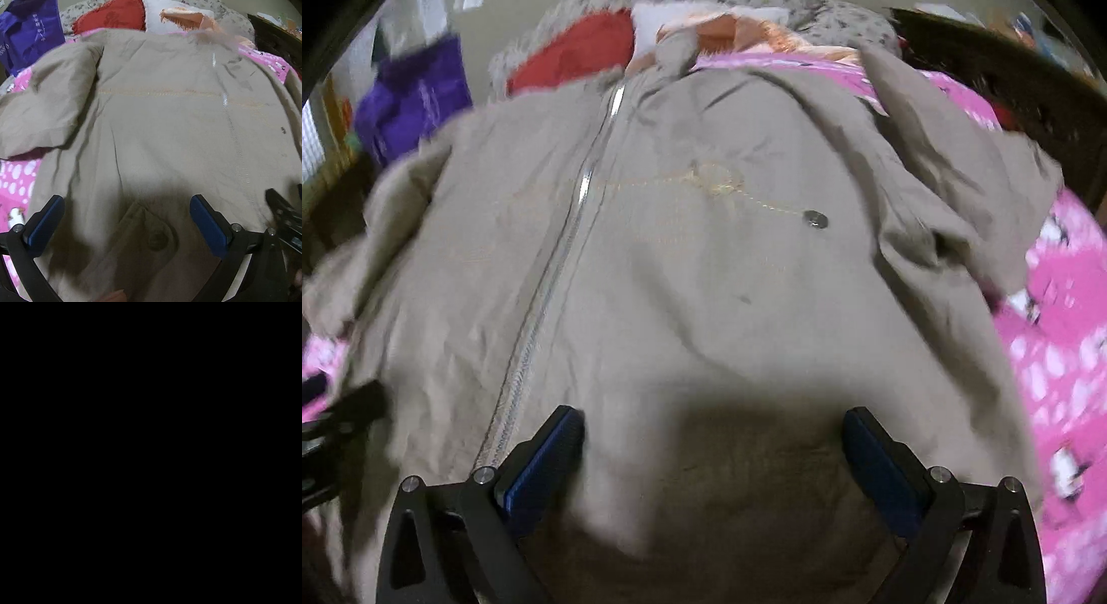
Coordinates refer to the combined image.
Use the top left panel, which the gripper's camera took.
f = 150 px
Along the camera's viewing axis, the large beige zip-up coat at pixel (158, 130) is 0.149 m out.
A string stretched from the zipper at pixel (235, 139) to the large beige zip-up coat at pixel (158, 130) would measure 0.088 m.
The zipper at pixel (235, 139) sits 0.147 m from the camera.
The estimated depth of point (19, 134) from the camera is 0.127 m.
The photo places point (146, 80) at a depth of 0.183 m.
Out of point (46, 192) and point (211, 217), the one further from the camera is point (46, 192).
